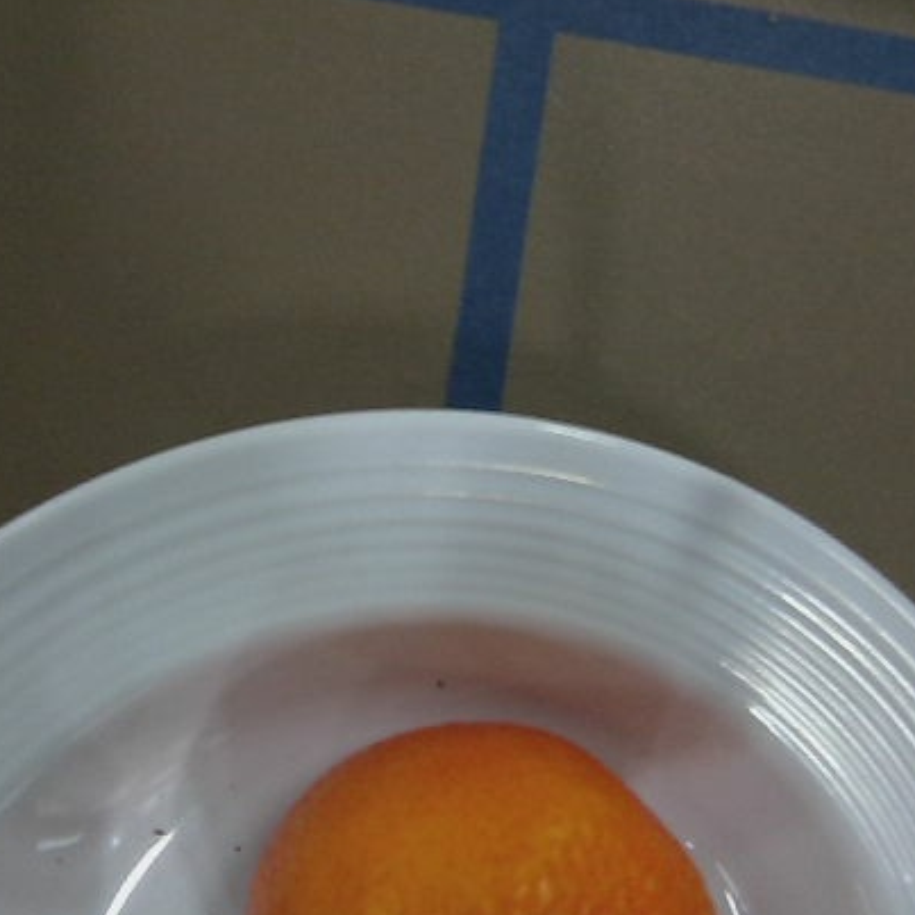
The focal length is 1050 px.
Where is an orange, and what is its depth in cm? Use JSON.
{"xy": [466, 870], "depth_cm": 13.9}
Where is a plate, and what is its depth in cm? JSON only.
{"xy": [12, 811], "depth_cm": 15.6}
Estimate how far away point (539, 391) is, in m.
0.18
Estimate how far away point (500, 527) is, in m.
0.16
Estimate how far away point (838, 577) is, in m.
0.16
